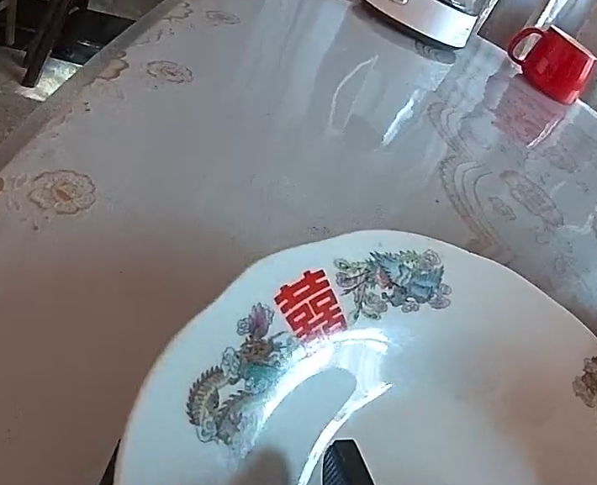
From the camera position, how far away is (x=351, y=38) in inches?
16.95

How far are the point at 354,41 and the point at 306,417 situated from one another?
373mm

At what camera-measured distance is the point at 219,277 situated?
176 mm

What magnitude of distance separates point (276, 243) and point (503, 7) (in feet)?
5.81

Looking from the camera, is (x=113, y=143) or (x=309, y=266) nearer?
(x=309, y=266)

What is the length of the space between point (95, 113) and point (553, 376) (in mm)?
220

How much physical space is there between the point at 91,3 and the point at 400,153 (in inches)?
70.88

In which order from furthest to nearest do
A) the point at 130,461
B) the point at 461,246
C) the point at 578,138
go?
the point at 578,138 > the point at 461,246 > the point at 130,461

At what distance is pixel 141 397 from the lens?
0.09 m

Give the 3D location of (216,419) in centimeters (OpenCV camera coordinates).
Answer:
(-1.7, 3.8, 10.5)

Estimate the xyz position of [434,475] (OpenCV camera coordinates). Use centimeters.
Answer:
(4.3, 6.9, 14.2)

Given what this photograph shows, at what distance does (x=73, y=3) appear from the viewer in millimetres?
1563

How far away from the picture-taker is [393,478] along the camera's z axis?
0.449 feet

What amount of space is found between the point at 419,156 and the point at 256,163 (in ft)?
0.39

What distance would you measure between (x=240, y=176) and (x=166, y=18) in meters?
0.18

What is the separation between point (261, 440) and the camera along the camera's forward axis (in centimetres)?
11.6

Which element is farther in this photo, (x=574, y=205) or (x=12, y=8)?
(x=12, y=8)

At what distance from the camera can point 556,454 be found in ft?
0.51

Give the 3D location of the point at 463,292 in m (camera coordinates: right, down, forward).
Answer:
(0.056, 0.016, 0.168)

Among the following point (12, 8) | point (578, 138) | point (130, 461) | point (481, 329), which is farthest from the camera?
point (12, 8)

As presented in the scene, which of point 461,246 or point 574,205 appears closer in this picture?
point 461,246

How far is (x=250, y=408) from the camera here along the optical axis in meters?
0.12

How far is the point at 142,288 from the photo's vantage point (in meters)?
0.16
